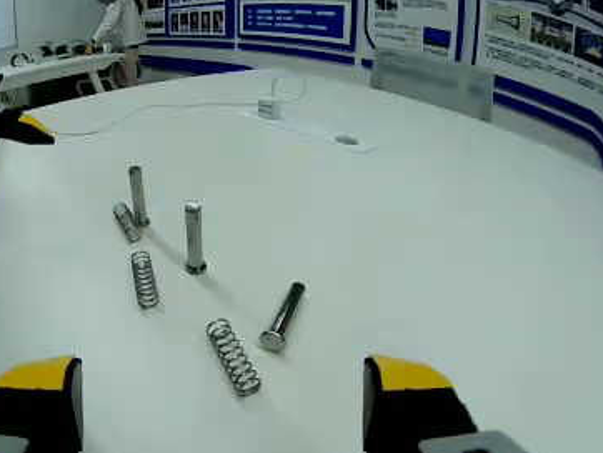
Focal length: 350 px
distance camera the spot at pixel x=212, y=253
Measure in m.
0.286 m or so.
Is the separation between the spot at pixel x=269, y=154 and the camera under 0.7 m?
Yes
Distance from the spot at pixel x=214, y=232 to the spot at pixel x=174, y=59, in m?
roughly 3.820 m
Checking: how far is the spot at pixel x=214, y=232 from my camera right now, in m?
Roughly 0.313 m from the viewpoint.
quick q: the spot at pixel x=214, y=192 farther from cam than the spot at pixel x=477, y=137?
No
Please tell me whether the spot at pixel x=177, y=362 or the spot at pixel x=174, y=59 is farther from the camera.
The spot at pixel x=174, y=59 is the farther one.
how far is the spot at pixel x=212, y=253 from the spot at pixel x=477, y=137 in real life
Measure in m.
Estimated: 0.691 m.
